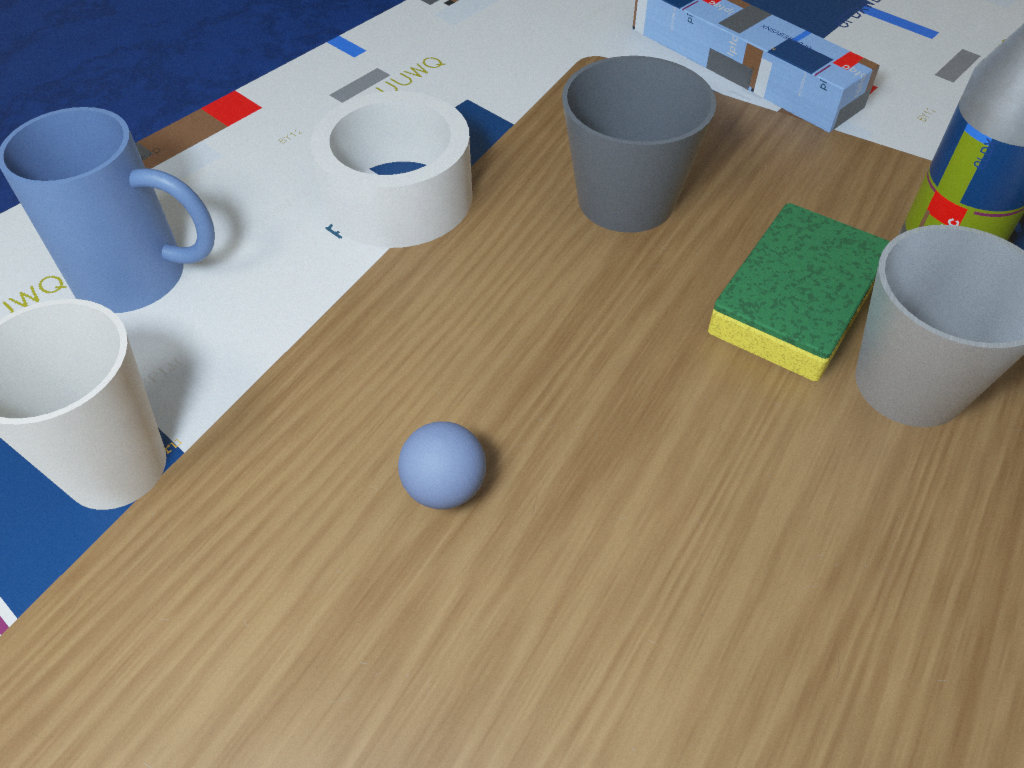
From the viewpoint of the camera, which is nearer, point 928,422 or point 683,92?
point 928,422

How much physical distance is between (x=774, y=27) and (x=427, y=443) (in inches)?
17.39

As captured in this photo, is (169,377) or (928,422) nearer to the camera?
(928,422)

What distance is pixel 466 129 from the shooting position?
54.6cm

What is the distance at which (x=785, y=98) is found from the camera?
0.631 meters

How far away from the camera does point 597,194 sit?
536 mm

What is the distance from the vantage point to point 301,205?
57.6 centimetres

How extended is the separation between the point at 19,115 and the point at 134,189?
1949 mm

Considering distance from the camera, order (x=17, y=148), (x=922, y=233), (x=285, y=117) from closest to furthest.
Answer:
(x=922, y=233)
(x=17, y=148)
(x=285, y=117)

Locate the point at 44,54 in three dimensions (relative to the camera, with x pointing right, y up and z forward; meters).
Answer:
(-1.209, 0.852, 2.238)

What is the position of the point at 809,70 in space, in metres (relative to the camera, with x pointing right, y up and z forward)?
(0.208, 0.219, 0.605)

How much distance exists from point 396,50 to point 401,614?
47.6 cm

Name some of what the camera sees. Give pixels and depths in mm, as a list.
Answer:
- mug (101, 207): 461 mm

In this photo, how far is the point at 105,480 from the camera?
1.346ft

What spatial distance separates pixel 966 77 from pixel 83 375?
649mm

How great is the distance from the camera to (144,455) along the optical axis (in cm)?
42.1

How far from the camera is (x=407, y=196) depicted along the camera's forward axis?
519 millimetres

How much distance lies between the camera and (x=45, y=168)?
1.614 ft
